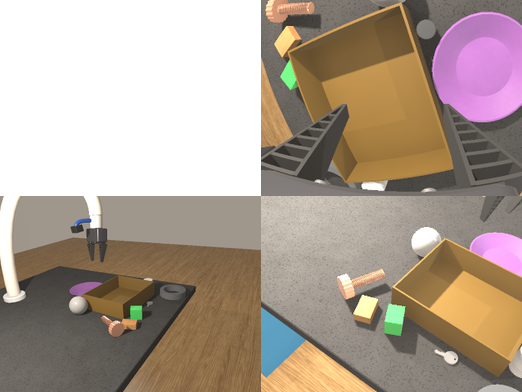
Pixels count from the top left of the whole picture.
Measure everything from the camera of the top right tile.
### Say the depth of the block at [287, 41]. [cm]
29.7

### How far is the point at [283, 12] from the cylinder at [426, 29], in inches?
9.7

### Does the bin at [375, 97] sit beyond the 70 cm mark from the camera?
No

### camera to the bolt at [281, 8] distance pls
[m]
0.267

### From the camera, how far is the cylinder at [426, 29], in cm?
22.3

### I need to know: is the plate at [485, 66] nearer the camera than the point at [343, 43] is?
Yes

